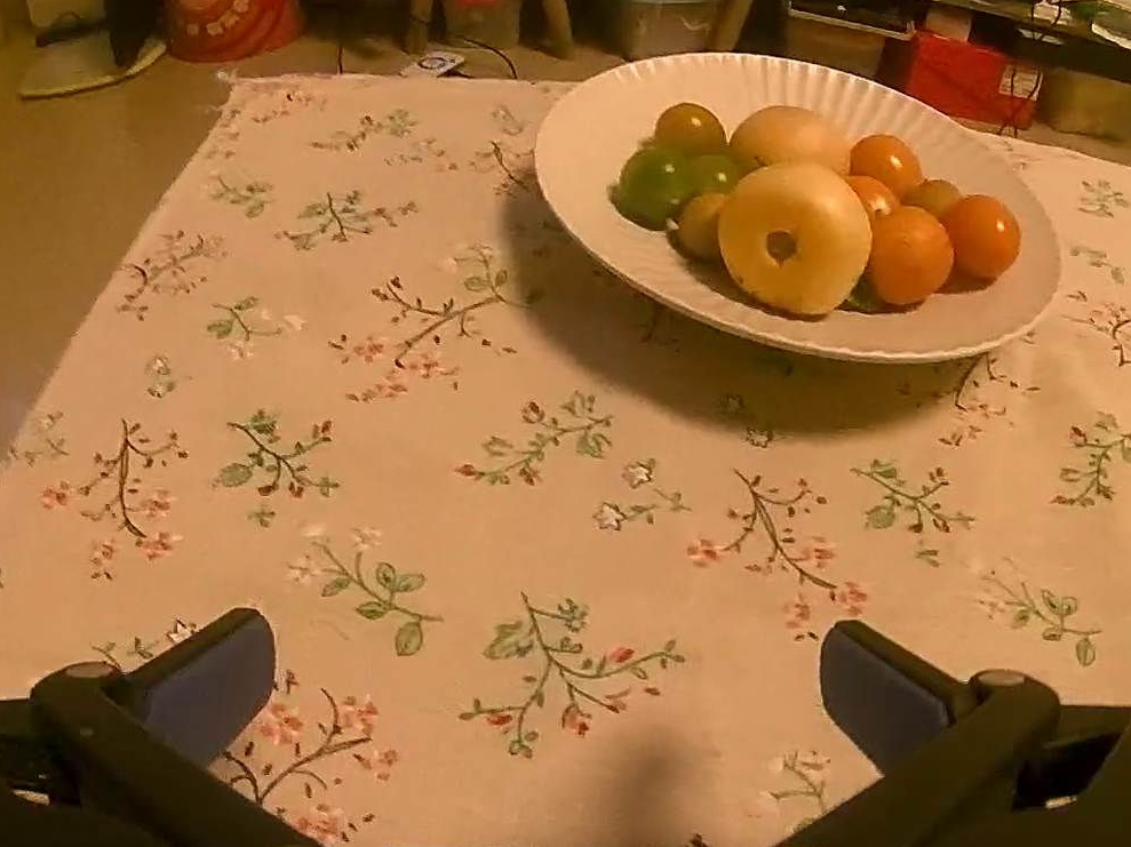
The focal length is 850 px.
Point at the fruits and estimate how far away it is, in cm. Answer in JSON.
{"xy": [815, 206], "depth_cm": 25.5}
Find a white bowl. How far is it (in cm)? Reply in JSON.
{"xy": [574, 159], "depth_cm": 32.0}
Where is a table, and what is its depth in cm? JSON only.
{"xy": [459, 469], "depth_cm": 25.9}
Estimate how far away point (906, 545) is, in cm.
24.5
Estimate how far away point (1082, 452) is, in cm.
26.8
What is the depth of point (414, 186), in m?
0.36
